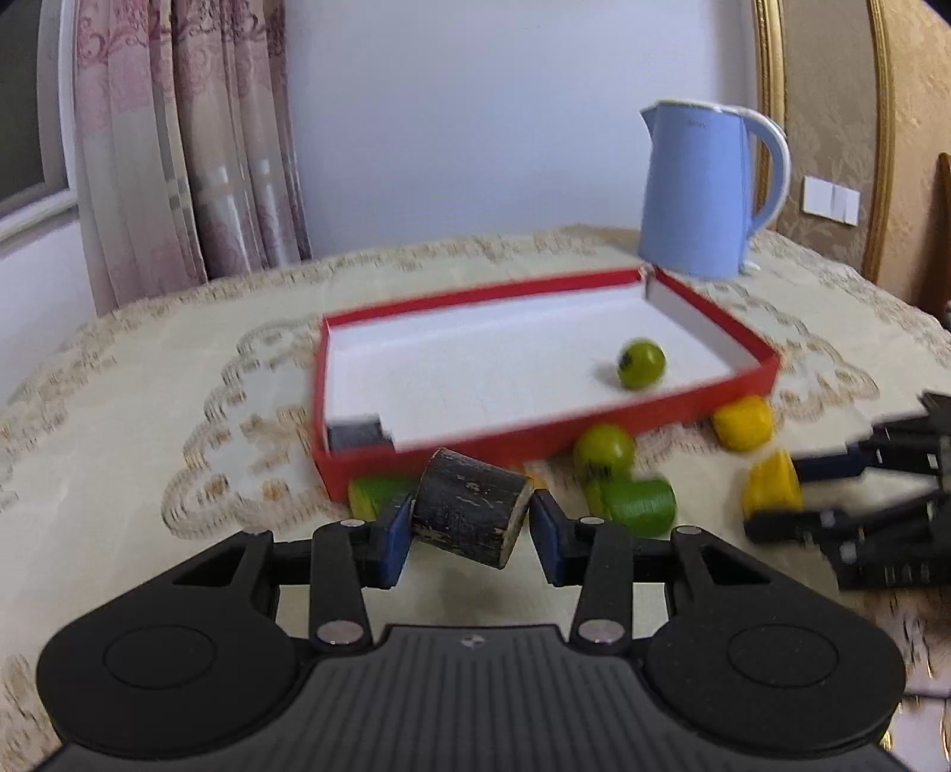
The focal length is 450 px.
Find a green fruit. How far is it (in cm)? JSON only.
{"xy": [642, 363], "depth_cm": 28.2}
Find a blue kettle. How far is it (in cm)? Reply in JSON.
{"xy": [698, 226], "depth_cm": 47.9}
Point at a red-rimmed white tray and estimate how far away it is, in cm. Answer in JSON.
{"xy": [497, 373], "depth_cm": 32.5}
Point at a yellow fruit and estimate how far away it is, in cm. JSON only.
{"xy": [744, 421], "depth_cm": 23.6}
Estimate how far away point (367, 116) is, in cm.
107.3
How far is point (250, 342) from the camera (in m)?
0.404
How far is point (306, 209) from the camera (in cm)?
123.5
